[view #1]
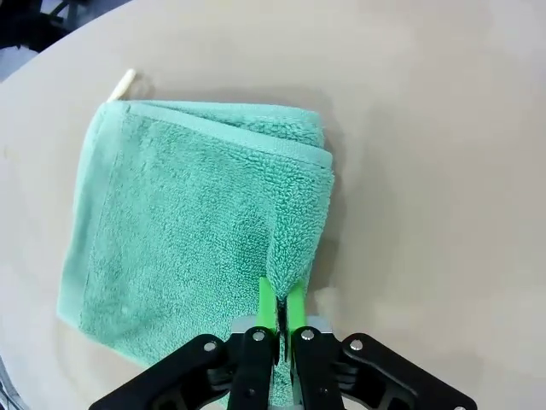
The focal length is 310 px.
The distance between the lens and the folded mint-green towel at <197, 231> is 6.0in.
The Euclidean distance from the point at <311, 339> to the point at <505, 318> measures 4.8in.
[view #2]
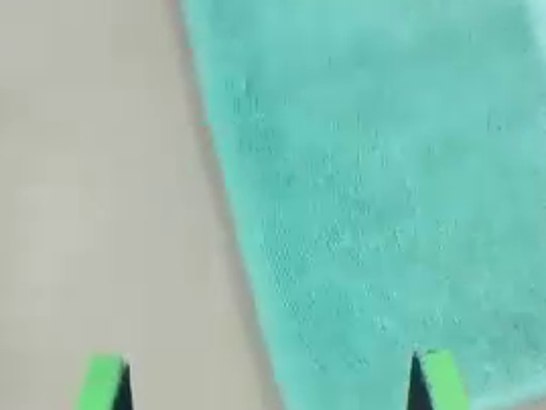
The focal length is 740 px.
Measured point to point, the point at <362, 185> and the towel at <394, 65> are 2.4in apart.
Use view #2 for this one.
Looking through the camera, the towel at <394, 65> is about 14.0in away.
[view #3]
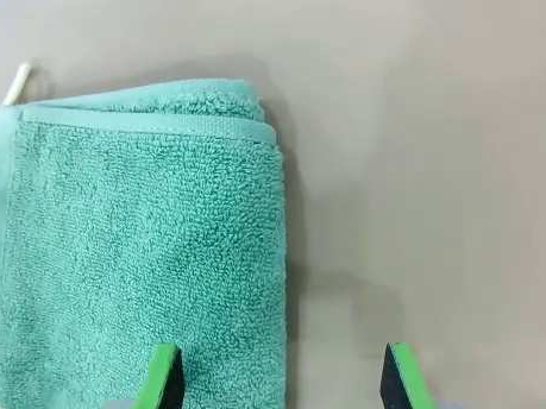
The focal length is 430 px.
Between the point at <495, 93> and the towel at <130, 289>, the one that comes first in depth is the point at <495, 93>.
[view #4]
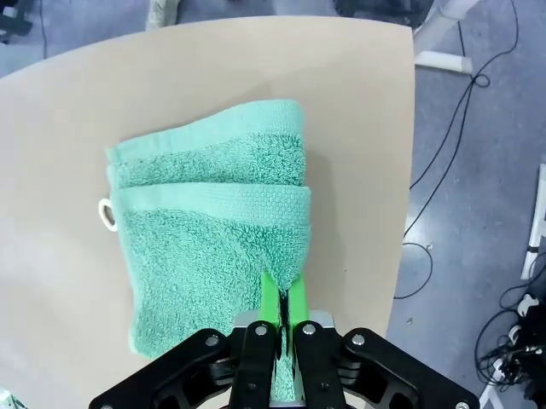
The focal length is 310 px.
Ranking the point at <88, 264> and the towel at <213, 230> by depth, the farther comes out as the point at <88, 264>.
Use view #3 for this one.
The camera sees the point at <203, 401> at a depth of 6.1in.
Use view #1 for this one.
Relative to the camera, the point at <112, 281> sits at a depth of 6.6in.
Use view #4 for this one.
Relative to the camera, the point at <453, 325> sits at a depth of 44.8in.
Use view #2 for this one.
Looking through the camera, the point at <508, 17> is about 13.7in away.
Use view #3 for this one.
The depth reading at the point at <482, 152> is 5.5in.
